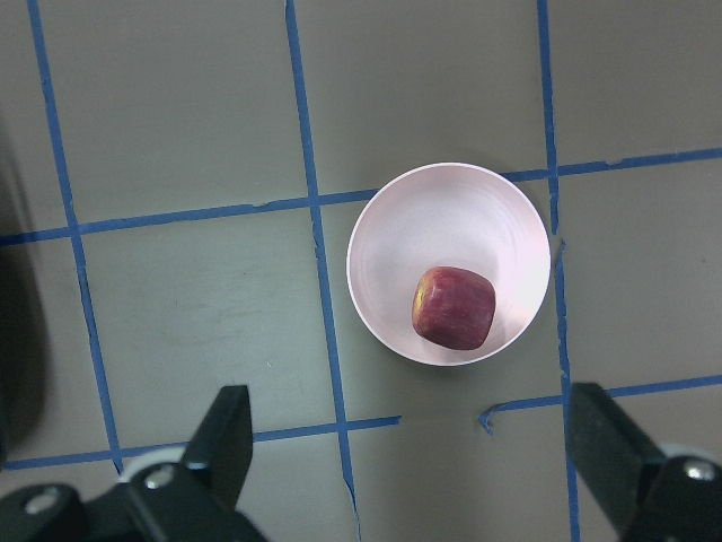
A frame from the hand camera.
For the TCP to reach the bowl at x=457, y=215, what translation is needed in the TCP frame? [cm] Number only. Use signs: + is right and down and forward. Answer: (6.6, -1.6, 37.2)
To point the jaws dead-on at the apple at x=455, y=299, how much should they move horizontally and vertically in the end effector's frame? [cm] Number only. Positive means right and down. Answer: (5.6, 4.9)
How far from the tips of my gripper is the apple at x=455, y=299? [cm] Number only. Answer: 30.5
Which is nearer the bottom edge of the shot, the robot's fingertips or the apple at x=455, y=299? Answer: the robot's fingertips
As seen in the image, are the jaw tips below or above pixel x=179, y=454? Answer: above
